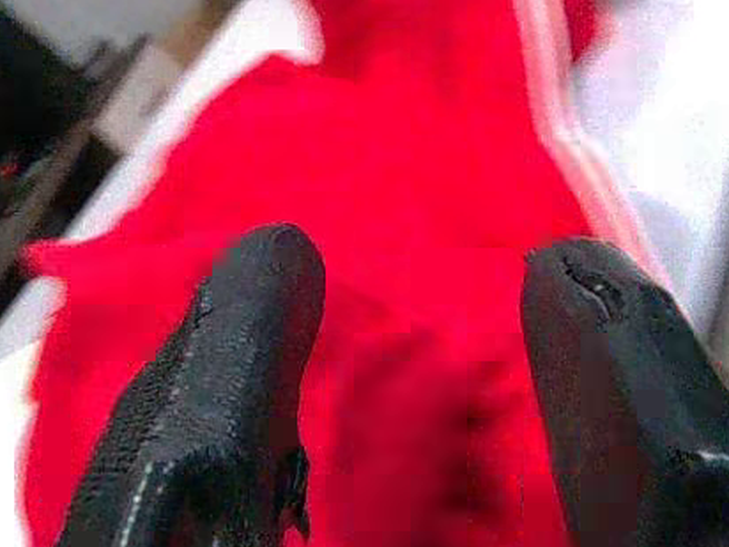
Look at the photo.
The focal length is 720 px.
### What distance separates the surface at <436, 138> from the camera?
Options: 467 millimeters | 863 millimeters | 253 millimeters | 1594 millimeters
253 millimeters

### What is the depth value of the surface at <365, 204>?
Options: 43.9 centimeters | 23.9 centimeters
23.9 centimeters

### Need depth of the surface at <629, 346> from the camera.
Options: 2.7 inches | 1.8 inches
2.7 inches

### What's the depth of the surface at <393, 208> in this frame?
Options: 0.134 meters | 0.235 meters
0.235 meters

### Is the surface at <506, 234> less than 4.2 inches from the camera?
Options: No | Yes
No

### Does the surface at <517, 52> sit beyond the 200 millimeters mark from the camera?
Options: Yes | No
Yes

